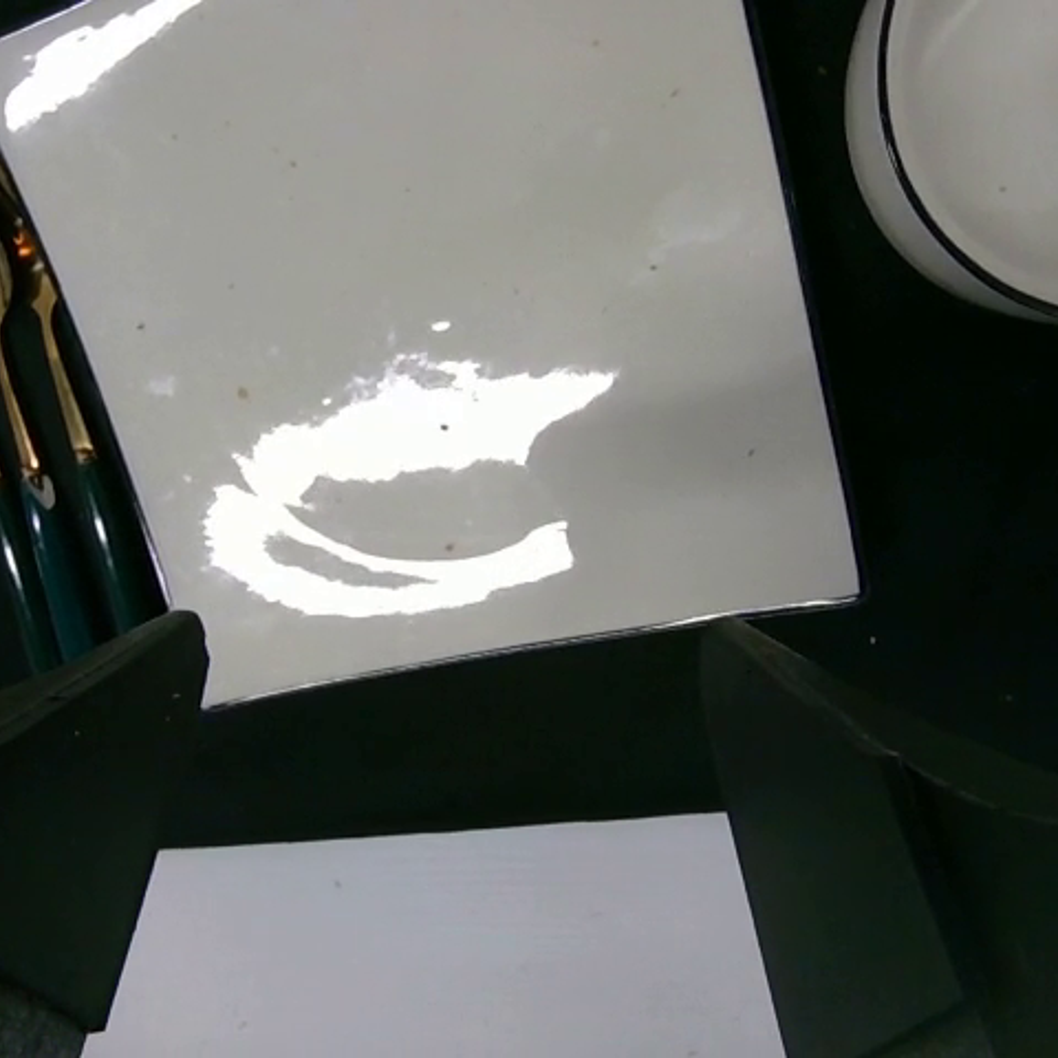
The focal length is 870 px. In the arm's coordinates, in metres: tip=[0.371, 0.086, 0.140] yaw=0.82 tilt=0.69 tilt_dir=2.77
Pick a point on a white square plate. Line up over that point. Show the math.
White square plate: pixel (422, 287)
Spot straight below the gripper: (573, 503)
Error right in the image ~ -0.045 m
Error up in the image ~ 0.061 m
Image right, in the arm's axes = (cos(yaw), sin(yaw)) = (cos(0.82), sin(0.82)) = (0.682, 0.731)
Image up, in the arm's axes = (-sin(yaw), cos(yaw)) = (-0.731, 0.682)
Move = error right * image right + error up * image up = -0.045 * (0.682, 0.731) + 0.061 * (-0.731, 0.682) = (-0.075, 0.009) m
Goal = tip + move = (0.371, 0.086) + (-0.075, 0.009) = (0.296, 0.095) m
Length of the move = sqrt((-0.075)**2 + 0.009**2) = 0.076 m
Lined up to begin with (within 0.02 m)? 0.076 >= 0.02, so no
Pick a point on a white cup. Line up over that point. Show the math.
White cup: pixel (1037, 155)
Spot straight below the gripper: (573, 503)
Error right in the image ~ 0.108 m
Error up in the image ~ 0.090 m
Image right, in the arm's axes = (cos(yaw), sin(yaw)) = (cos(0.82), sin(0.82)) = (0.682, 0.731)
Image up, in the arm's axes = (-sin(yaw), cos(yaw)) = (-0.731, 0.682)
Move = error right * image right + error up * image up = 0.108 * (0.682, 0.731) + 0.090 * (-0.731, 0.682) = (0.008, 0.140) m
Goal = tip + move = (0.371, 0.086) + (0.008, 0.140) = (0.379, 0.226) m
Length of the move = sqrt(0.008**2 + 0.140**2) = 0.140 m
Lined up to begin with (within 0.02 m)? 0.140 >= 0.02, so no
